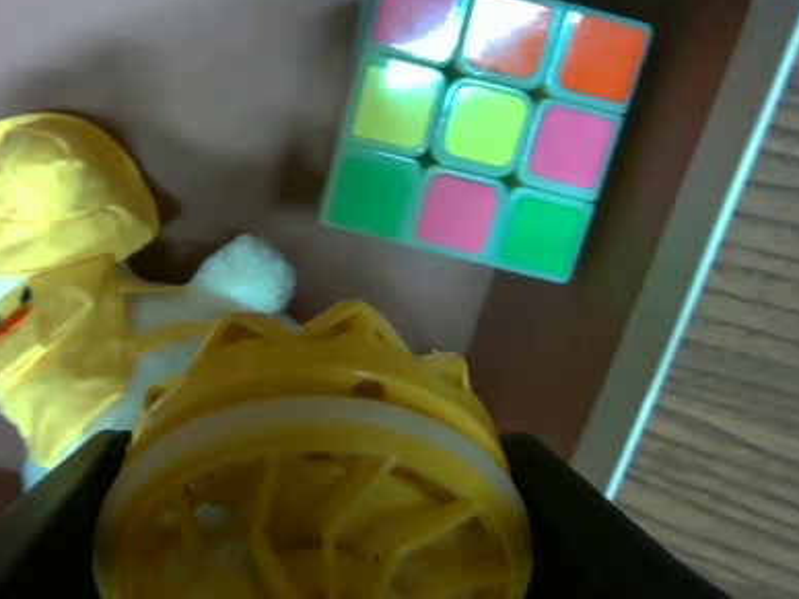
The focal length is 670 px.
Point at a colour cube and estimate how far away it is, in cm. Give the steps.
Pixel: (499, 66)
Opposite edges: (353, 89), (610, 156)
Apparent span = √((610 − 353)² + (156 − 89)²) = 266 px
Actual span ≈ 5.6 cm
Distance from the camera = focal length × actual span ÷ apparent span = 670 × 5.6 ÷ 266 = 14.1 cm
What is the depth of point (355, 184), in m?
0.143
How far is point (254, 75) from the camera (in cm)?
19.2
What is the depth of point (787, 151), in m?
0.196
